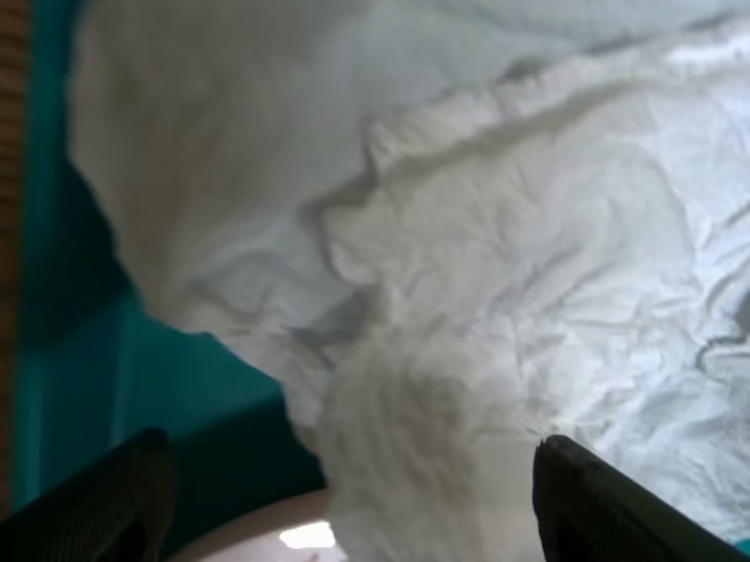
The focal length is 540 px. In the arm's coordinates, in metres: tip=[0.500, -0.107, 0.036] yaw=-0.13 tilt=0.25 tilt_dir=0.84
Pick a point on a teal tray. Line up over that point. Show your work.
Teal tray: pixel (116, 378)
Where the gripper would land: (338, 394)
Error right in the image ≈ -0.051 m
Error up in the image ≈ 0.001 m
Image right, in the arm's axes = (cos(yaw), sin(yaw)) = (cos(-0.13), sin(-0.13)) = (0.992, -0.130)
Image up, in the arm's axes = (-sin(yaw), cos(yaw)) = (0.130, 0.992)
Move = error right · image right + error up · image up = -0.051 · (0.992, -0.130) + 0.001 · (0.130, 0.992) = (-0.050, 0.008) m
Target = tip + move = (0.500, -0.107) + (-0.050, 0.008) = (0.450, -0.099) m
Distance to move = √((-0.050)² + 0.008²) = 0.051 m
Lined up before moving (within 0.02 m)? 0.051 ≥ 0.02, so no
